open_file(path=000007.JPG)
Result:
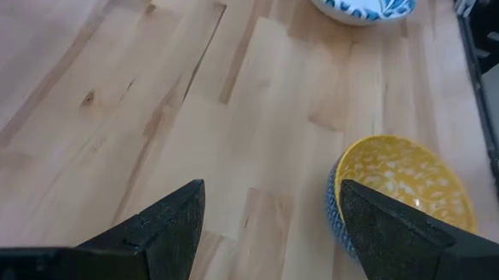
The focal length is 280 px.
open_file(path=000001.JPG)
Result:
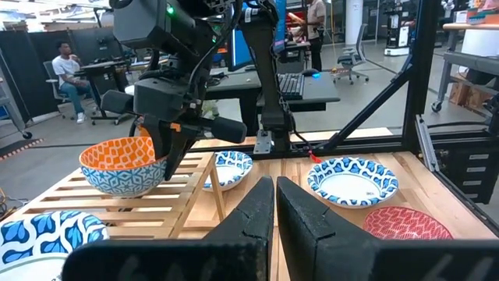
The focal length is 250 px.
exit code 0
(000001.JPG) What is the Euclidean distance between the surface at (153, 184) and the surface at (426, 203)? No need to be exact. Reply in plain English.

About 521 mm, straight-line.

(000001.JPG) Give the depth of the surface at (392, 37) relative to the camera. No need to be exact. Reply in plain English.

I'd estimate 4984 mm.

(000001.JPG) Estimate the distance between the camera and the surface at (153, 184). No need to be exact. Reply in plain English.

That's 337 mm.

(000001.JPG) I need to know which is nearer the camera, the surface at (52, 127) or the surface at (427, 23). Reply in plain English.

Should be the surface at (427, 23).

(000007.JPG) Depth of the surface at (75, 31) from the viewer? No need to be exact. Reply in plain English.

Estimated at 297 mm.

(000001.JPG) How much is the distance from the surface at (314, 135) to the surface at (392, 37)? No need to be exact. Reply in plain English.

Close to 5297 mm.

